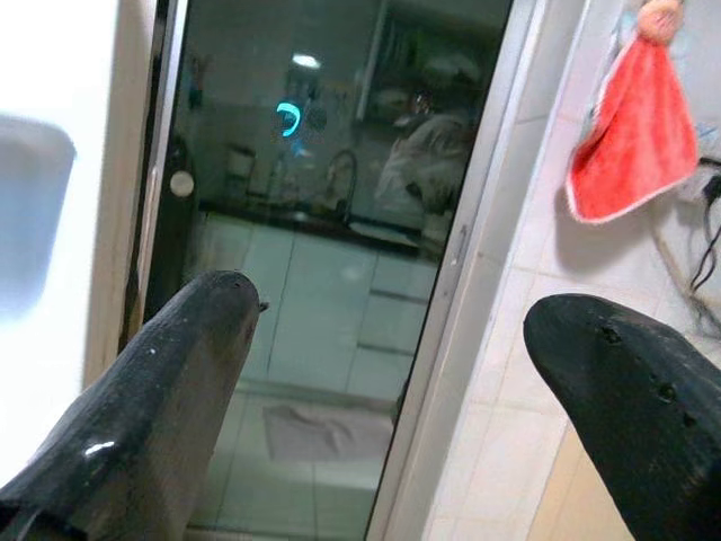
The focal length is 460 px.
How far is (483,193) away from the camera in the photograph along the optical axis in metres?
0.902

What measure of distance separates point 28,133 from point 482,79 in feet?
2.805

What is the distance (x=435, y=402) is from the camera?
918mm

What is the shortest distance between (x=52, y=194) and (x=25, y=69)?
6.7 centimetres

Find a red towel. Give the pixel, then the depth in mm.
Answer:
(637, 123), 696 mm

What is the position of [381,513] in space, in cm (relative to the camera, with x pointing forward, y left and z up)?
(100.9, -4.7, -55.0)

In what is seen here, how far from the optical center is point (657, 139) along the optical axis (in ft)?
2.254

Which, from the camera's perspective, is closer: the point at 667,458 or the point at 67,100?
the point at 667,458

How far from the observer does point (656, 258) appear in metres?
0.833

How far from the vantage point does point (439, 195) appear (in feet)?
3.138

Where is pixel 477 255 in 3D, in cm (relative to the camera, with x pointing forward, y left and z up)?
(88.6, -22.7, 1.8)

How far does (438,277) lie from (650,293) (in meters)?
0.390

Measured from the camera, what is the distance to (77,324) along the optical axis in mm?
279

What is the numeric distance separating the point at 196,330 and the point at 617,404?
0.069 meters

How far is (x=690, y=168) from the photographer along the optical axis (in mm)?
682

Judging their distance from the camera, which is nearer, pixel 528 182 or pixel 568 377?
pixel 568 377

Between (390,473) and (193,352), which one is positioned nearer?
(193,352)

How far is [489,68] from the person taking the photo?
91.6cm
